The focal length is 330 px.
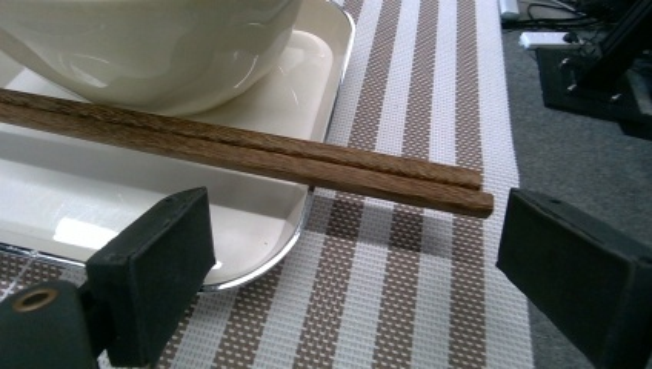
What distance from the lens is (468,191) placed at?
95mm

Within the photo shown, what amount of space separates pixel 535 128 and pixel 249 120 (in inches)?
48.88

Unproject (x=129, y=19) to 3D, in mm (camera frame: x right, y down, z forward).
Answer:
(-46, -39, 78)

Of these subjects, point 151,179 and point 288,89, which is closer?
point 151,179

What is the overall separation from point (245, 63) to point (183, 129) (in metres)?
0.030

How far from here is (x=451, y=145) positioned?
14.5 centimetres

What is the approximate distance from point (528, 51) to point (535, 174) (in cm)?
62.4

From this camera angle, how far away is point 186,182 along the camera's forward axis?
125mm

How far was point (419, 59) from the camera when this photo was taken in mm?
175

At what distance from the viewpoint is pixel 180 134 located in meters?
0.110

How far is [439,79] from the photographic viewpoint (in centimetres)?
16.7

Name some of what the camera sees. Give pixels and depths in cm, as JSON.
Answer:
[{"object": "cream bowl", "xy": [154, 46], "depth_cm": 8.7}, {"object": "white square tray", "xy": [323, 69], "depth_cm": 16.1}, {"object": "brown-and-white striped placemat", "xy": [400, 306], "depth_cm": 10.8}]

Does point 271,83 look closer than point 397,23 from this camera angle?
Yes

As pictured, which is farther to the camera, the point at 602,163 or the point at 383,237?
the point at 602,163

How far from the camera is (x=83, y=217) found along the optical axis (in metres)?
0.115

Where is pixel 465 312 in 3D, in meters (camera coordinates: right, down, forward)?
(0.046, 0.042, 0.108)

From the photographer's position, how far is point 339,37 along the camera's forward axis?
0.163 metres

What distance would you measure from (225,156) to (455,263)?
3.41 inches
